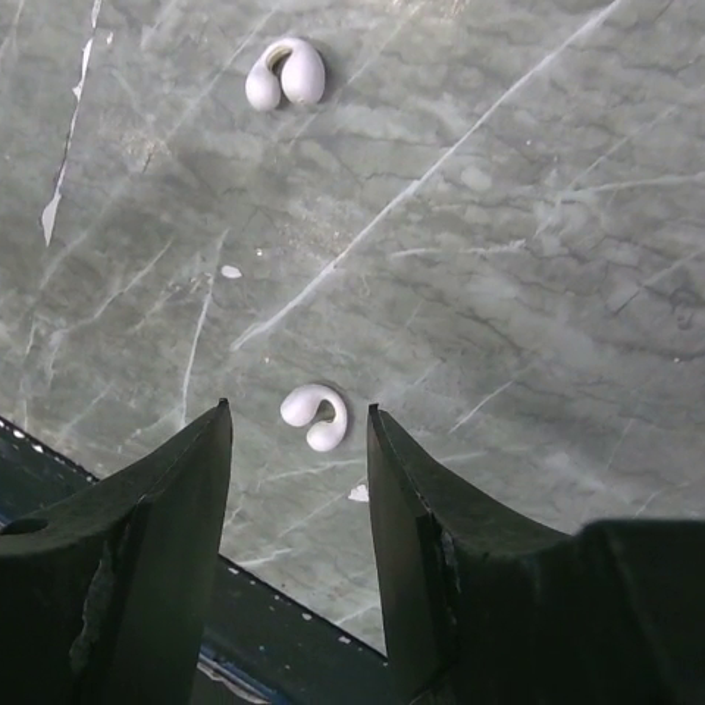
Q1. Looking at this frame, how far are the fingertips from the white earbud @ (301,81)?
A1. It measures 11.2 cm.

